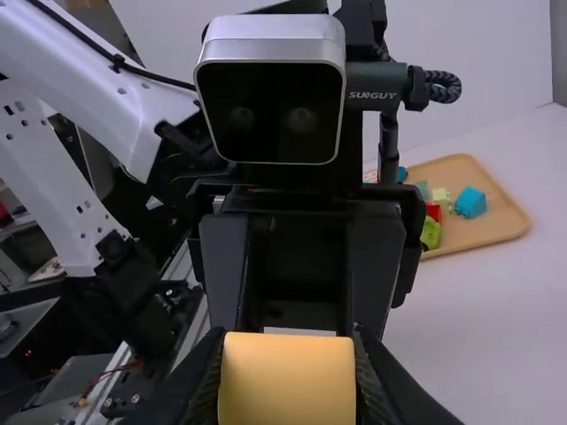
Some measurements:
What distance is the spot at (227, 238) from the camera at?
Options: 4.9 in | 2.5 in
4.9 in
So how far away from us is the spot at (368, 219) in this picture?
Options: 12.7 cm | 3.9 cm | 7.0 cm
12.7 cm
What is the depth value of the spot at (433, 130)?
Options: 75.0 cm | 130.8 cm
75.0 cm
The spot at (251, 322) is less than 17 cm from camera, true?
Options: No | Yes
Yes
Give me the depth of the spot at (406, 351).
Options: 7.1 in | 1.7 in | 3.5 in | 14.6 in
14.6 in
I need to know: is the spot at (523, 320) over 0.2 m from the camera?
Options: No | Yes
Yes
